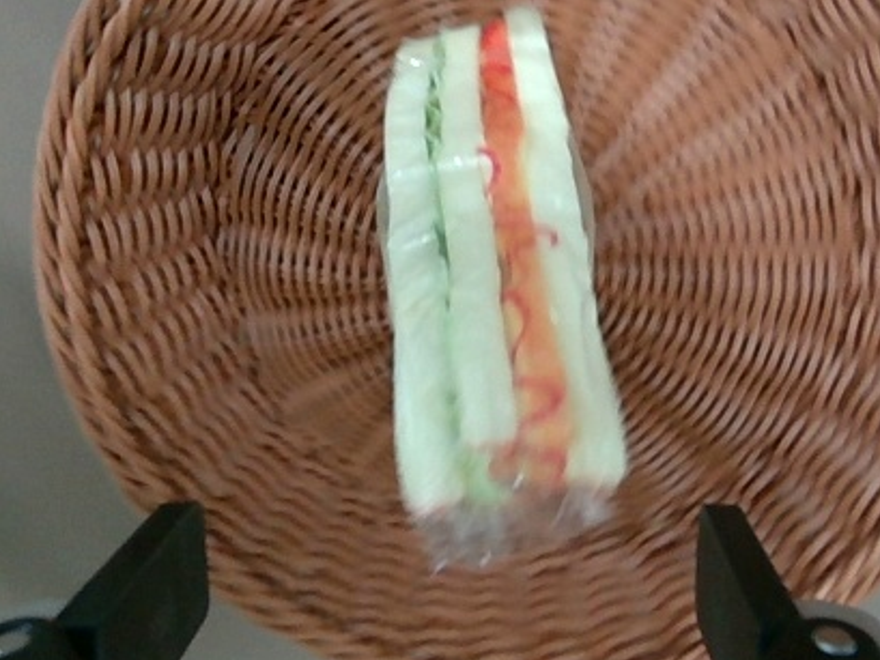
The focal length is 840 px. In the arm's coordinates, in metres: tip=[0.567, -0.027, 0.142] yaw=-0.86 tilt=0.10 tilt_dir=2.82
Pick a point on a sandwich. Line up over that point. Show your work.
Sandwich: pixel (495, 295)
Spot straight below the gripper: (464, 493)
Offset right in the image ≈ 0.005 m
Offset up in the image ≈ 0.034 m
Image right, in the arm's axes = (cos(yaw), sin(yaw)) = (cos(-0.86), sin(-0.86)) = (0.652, -0.758)
Image up, in the arm's axes = (-sin(yaw), cos(yaw)) = (0.758, 0.652)
Move = offset right × image right + offset up × image up = 0.005 × (0.652, -0.758) + 0.034 × (0.758, 0.652) = (0.029, 0.018) m
Target = tip + move = (0.567, -0.027) + (0.029, 0.018) = (0.596, -0.009) m
Length of the move = √(0.029² + 0.018²) = 0.034 m
Lined up to begin with (within 0.02 m)? 0.034 ≥ 0.02, so no
